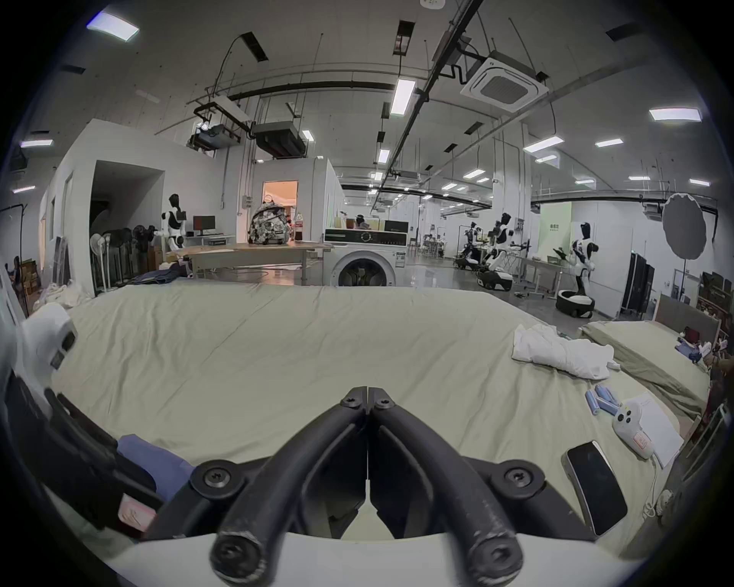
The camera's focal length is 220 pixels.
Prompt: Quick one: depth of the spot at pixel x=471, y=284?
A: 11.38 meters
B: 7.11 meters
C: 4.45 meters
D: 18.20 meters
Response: C: 4.45 meters

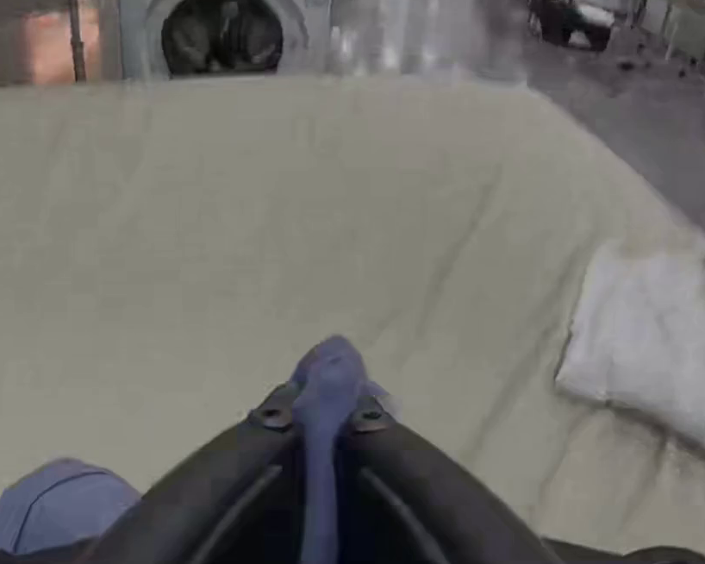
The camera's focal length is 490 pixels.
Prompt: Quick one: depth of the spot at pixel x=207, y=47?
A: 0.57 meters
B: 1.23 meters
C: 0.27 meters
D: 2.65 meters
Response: B: 1.23 meters

